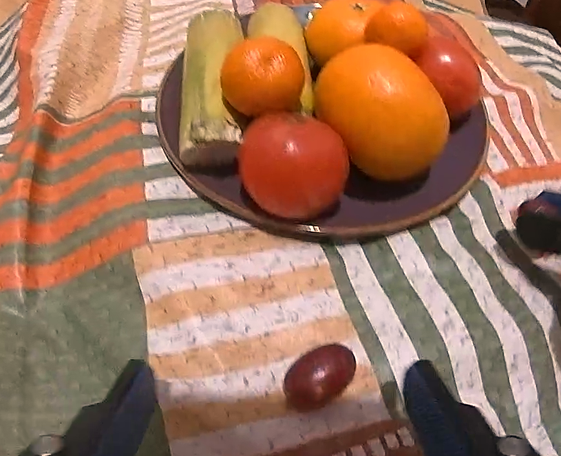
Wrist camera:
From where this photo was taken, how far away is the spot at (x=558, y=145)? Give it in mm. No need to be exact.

230 mm

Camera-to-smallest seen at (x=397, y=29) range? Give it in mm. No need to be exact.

175 mm

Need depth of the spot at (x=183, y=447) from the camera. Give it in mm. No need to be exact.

124 mm

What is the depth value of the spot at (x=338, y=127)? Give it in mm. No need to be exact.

164 mm

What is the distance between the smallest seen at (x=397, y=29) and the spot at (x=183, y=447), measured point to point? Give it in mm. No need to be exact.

207 mm

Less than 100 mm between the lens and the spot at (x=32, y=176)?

nope

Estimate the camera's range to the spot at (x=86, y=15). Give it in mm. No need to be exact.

273 mm

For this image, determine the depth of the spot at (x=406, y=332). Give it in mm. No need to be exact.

153 mm

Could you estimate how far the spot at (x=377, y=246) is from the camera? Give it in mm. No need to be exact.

179 mm

